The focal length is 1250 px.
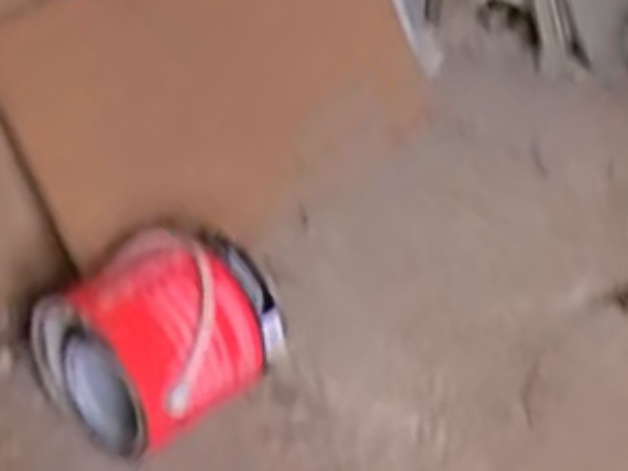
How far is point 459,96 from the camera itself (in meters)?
1.504

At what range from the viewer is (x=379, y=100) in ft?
4.798

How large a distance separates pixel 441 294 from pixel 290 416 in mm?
199

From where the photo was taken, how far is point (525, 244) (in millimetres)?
1273

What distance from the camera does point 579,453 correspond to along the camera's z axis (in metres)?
1.036

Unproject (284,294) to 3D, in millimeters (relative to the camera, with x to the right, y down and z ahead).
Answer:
(-28, 56, 1197)

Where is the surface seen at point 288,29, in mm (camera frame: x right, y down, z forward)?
(-28, -224, 1368)

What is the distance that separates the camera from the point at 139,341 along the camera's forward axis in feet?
3.367

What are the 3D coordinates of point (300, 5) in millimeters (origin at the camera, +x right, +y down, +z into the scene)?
(-14, -251, 1367)

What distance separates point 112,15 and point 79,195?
184 millimetres

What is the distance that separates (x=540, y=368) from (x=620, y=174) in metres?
0.367

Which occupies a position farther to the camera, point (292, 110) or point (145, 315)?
point (292, 110)

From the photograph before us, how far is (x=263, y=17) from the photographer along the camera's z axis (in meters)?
1.347

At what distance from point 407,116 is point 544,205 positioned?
0.204 m

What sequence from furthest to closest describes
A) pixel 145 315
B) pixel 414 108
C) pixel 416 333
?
pixel 414 108 → pixel 416 333 → pixel 145 315

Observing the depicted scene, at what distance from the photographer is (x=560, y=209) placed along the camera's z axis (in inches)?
52.61

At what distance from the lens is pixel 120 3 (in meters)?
1.259

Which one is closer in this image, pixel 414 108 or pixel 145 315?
pixel 145 315

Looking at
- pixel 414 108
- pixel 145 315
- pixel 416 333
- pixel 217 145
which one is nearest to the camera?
pixel 145 315

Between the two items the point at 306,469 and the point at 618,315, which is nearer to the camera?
the point at 306,469

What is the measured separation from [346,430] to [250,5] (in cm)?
48.9

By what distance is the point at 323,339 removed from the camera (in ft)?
3.802

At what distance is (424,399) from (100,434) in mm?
284
